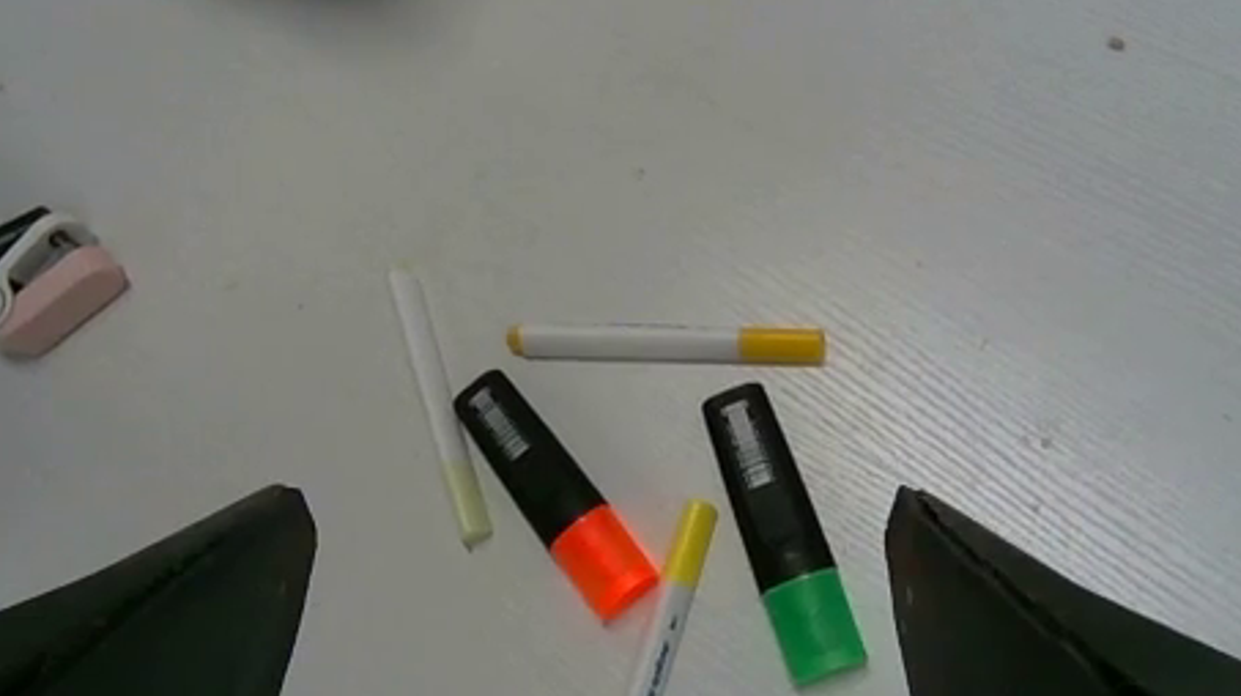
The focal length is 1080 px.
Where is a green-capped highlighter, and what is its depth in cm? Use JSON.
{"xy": [773, 513], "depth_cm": 36.7}
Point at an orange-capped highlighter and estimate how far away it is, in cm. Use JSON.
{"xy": [530, 461], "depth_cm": 39.6}
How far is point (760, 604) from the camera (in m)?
0.37
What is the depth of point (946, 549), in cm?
12.5
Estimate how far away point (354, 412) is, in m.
0.44
